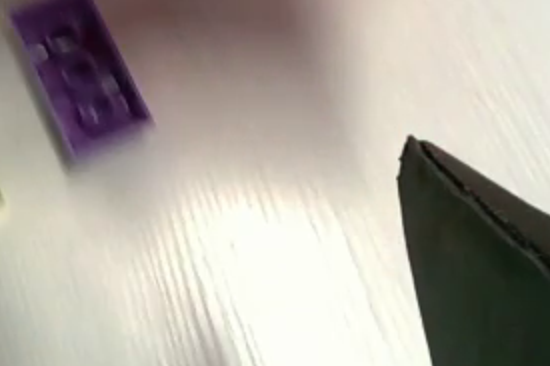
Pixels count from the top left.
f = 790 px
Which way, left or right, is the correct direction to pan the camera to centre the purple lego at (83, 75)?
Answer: left
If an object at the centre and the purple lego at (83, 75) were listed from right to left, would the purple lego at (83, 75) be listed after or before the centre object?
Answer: after
